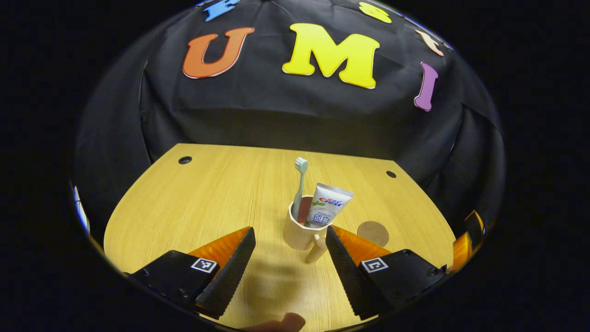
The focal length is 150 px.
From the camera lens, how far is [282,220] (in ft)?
0.95

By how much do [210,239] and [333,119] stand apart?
541 millimetres

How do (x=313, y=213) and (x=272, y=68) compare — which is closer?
(x=313, y=213)

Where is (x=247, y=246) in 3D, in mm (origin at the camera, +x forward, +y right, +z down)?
(113, -41, 80)

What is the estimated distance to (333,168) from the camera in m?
0.50

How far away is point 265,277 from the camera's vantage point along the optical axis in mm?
173

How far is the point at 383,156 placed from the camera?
1.936 ft

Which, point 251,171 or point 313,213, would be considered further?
point 251,171

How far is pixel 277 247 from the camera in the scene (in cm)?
23.0

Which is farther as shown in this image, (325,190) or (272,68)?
(272,68)

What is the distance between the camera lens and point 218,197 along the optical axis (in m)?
0.31

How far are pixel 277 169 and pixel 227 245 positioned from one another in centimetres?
36.3

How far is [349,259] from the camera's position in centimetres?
8.1

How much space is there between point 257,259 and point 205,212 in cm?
15.6

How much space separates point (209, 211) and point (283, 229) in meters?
0.17

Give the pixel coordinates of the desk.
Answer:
[221, 193]

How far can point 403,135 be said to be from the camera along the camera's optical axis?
0.52 m

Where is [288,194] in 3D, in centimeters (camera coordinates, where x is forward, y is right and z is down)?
(36.2, -1.1, 7.1)
